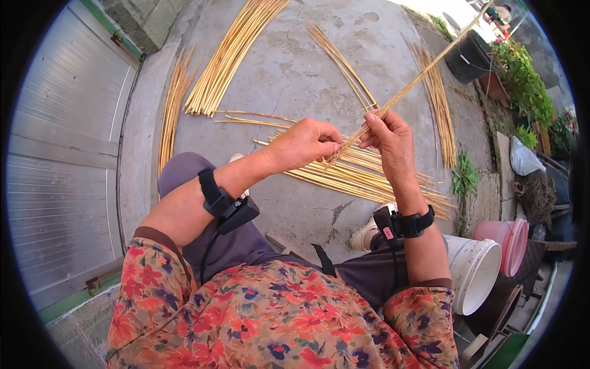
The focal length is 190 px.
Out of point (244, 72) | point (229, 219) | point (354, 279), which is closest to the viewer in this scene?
point (229, 219)

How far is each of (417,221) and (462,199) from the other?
2.926 feet

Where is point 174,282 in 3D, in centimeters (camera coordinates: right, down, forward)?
(-14.6, 12.0, 17.0)

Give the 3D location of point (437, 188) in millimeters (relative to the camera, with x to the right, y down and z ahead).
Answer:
(710, 26, 751)

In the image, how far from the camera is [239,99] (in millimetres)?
701

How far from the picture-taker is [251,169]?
234mm

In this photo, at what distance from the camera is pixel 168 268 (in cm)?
17.4

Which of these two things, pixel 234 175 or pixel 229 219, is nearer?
pixel 234 175

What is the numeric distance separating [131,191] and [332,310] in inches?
34.88

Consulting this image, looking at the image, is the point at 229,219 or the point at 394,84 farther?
the point at 394,84

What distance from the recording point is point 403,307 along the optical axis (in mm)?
209

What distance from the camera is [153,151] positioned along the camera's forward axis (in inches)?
24.46

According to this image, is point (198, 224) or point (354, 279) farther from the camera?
point (354, 279)

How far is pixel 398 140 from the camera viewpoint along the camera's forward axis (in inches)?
9.24

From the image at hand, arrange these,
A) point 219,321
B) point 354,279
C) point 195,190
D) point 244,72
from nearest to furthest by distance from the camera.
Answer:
point 219,321 → point 195,190 → point 354,279 → point 244,72

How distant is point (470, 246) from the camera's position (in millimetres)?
450

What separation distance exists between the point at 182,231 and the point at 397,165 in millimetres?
310

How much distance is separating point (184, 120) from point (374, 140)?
761 millimetres

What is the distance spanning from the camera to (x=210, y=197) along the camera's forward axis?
0.740 feet

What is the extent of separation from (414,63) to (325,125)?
108.0 centimetres

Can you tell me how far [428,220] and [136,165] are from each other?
981mm

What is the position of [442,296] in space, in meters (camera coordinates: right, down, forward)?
(0.218, 0.168, 0.177)

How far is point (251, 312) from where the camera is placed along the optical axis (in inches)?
6.89
